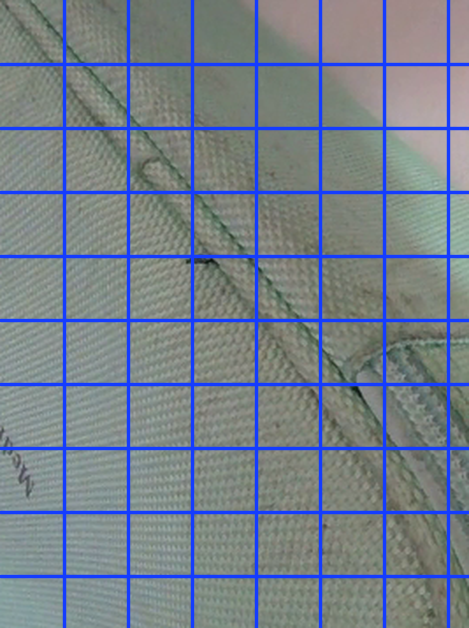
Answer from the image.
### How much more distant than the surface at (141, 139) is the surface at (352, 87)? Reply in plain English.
Around 2.7 in, I think.

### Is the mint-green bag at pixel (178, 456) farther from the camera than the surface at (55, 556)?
Nope.

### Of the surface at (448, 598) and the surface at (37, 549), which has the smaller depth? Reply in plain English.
The surface at (448, 598), it seems.

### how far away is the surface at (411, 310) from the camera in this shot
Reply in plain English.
Somewhere near 3.9 in.

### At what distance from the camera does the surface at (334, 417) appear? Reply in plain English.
I'd say 3.6 in.

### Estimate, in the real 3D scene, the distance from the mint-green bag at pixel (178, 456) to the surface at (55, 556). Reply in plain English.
Just about 2.1 in.

